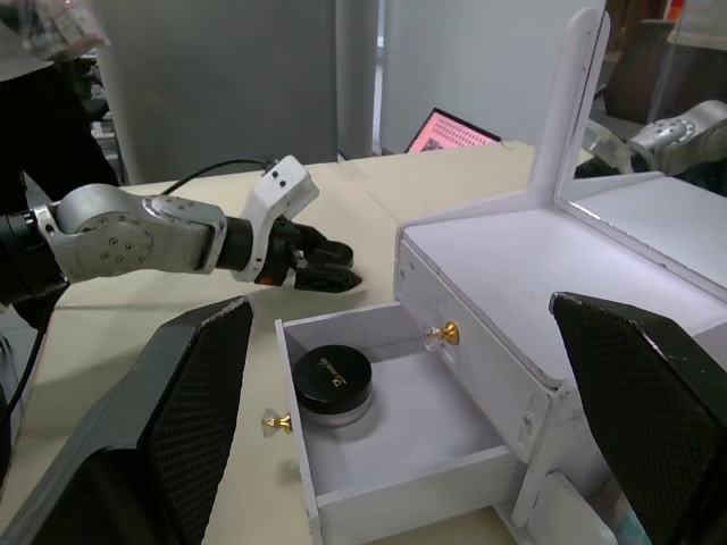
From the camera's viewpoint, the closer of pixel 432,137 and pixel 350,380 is pixel 350,380.
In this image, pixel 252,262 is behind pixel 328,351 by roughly 7.5 cm.
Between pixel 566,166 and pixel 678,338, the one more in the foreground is pixel 678,338.
